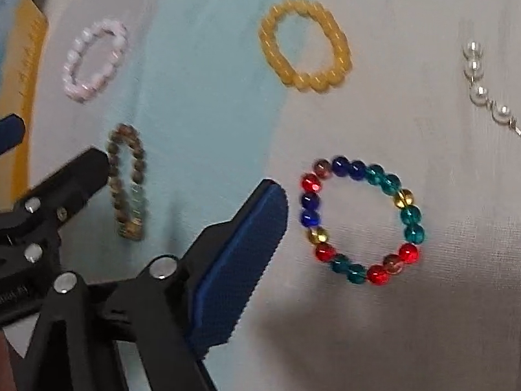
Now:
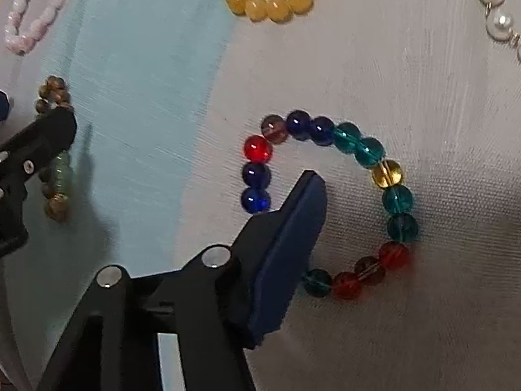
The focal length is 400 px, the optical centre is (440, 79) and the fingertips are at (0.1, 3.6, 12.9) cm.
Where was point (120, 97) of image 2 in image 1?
[191, 145]
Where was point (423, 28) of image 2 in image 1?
[425, 96]
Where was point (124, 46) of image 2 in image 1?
[191, 105]
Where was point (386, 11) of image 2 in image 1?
[398, 85]
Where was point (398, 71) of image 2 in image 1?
[408, 128]
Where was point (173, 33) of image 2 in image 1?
[234, 96]
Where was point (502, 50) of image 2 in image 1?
[481, 112]
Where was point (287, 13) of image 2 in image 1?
[325, 85]
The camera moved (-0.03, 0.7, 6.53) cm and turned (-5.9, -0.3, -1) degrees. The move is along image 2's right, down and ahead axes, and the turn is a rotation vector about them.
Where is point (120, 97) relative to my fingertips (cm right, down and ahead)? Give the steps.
Same point in image 1: (191, 145)
Lens distortion: too large to triangulate
Estimated depth ≈ 13.9 cm
Right of the camera ≈ -14.6 cm
Down from the camera ≈ 0.8 cm
Offset = (right, down, depth) − fingertips = (-14.6, 0.8, 13.9) − (0.1, 3.6, 12.9) = (-14.7, -2.8, 1.0) cm
Between the fingers? no
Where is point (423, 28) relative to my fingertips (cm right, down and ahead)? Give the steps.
Same point in image 1: (425, 96)
Lens distortion: small
Without the rotation = (425, 96) rotated by (5.9, 0.3, 1) degrees = (427, 55)
Shift in y = 55 − 28 = 27 px
Pixels from centre = 55 − 79 = -24 px
Depth = (focal length × move down − pixels from centre × move ahead) / shift = (400 × 0.7 − (-24) × 6.53) / 27 = (280 − (-156.72)) / 27 = 436.72 / 27 = 16.2 cm
Right of the camera = (x − centre x) × depth / focal length = (423 − 440) × 16.2 / 400 = -0.7 cm
Down from the camera = (y − centre y) × depth / focal length = (28 − 79) × 16.2 / 400 = -2.1 cm
Offset = (right, down, depth) − fingertips = (-0.7, -2.1, 16.2) − (0.1, 3.6, 12.9) = (-0.8, -5.7, 3.3) cm
Between the fingers? no
